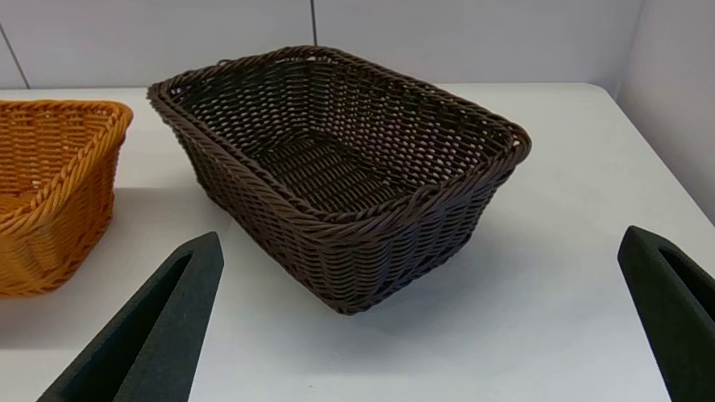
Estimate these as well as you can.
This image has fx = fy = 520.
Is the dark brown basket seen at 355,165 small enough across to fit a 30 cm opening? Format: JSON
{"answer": true}
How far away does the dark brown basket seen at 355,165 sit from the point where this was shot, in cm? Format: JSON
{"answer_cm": 52.5}
